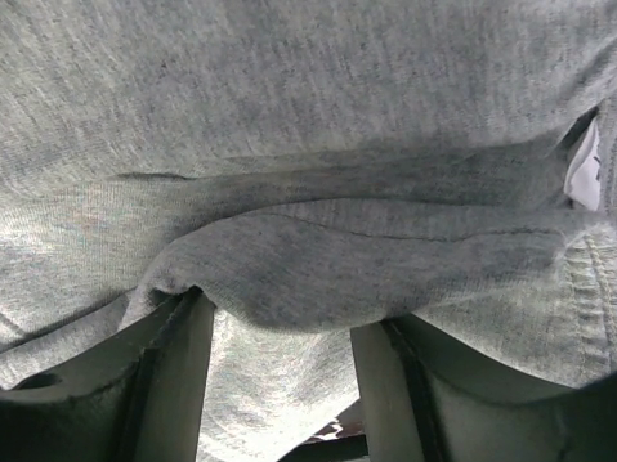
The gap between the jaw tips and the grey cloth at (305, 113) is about 5.8 cm.
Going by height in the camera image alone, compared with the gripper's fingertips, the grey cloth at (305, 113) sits higher.
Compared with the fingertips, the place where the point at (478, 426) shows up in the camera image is lower.
